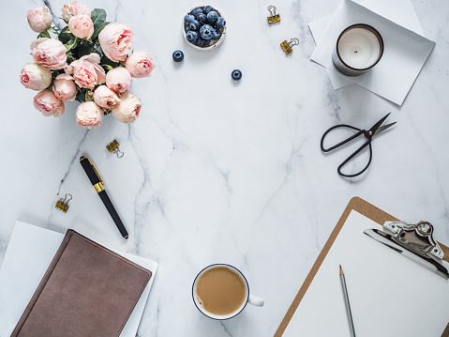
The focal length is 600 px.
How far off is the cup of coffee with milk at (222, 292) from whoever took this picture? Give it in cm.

It's roughly 88.8 centimeters from the lens.

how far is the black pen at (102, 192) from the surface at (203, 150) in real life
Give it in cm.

They're about 16.6 centimeters apart.

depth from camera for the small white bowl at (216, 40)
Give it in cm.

The small white bowl at (216, 40) sits about 90.7 centimeters away.

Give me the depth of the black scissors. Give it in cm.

It's roughly 90.8 centimeters from the lens.

